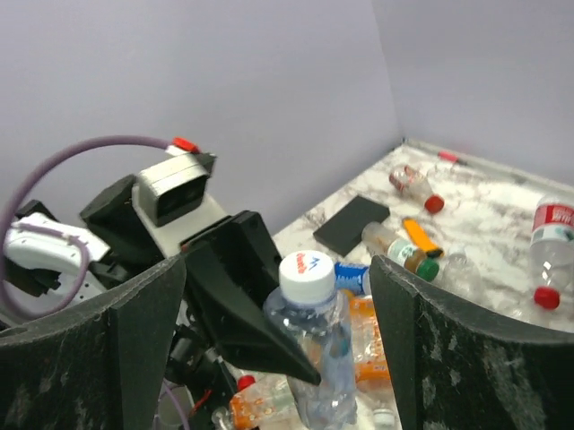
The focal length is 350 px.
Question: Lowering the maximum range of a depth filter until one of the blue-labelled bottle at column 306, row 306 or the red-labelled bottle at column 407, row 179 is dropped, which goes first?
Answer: the red-labelled bottle

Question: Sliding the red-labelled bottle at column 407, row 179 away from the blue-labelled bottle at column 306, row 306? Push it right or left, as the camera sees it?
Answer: right

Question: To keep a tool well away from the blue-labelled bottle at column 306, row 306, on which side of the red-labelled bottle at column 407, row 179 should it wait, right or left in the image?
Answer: right

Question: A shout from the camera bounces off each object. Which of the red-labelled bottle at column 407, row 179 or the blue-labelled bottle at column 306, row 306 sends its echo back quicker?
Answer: the blue-labelled bottle

